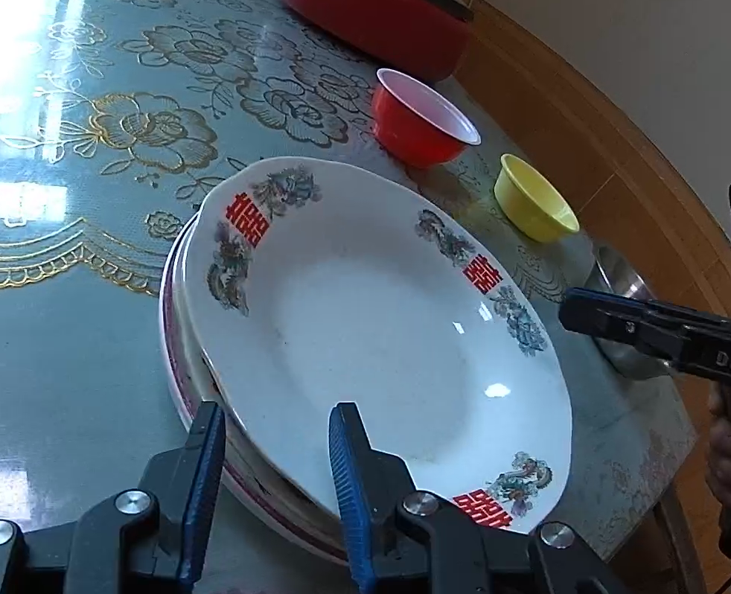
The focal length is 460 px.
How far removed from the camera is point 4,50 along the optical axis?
0.751ft

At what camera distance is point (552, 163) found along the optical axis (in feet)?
4.56

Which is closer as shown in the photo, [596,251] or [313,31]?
[596,251]

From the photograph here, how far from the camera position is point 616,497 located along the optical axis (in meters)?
0.30

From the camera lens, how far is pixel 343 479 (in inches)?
3.81

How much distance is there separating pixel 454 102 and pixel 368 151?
1.312 feet

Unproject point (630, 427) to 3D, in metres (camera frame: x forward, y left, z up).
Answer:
(0.371, -0.258, -0.121)

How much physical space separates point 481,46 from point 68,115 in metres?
1.73

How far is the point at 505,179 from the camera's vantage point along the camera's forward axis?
18.12 inches

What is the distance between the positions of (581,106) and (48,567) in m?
1.60

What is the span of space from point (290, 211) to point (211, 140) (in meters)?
0.12

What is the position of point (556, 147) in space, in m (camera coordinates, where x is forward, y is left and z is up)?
(1.374, -0.654, 0.485)

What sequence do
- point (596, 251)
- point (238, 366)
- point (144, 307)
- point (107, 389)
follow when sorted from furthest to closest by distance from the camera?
point (596, 251) > point (144, 307) > point (107, 389) > point (238, 366)

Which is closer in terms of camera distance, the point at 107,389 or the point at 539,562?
the point at 539,562

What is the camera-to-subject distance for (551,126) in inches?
54.28

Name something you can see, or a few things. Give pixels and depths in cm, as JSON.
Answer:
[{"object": "plate", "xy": [377, 341], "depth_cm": 21.6}]

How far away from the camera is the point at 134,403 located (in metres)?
0.16

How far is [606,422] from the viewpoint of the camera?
350 mm
